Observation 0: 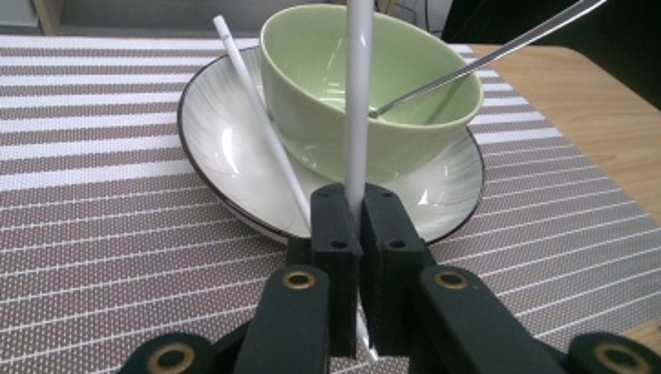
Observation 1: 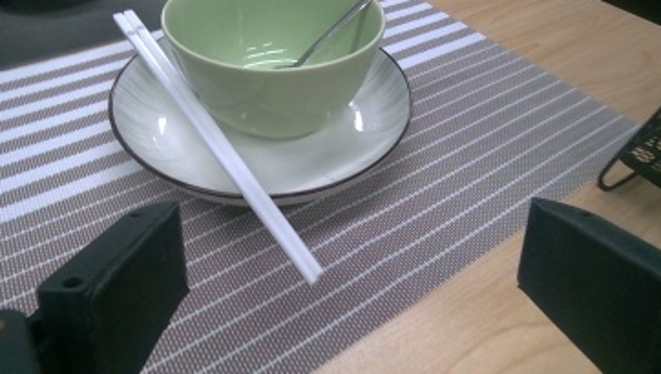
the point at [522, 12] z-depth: 401 mm
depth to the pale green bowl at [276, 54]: 272 mm
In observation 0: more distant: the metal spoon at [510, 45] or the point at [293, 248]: the metal spoon at [510, 45]
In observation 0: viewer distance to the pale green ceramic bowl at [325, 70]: 260 mm
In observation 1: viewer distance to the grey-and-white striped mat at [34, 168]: 226 mm
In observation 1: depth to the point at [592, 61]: 347 mm
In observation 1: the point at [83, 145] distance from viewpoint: 242 mm
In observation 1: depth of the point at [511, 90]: 311 mm
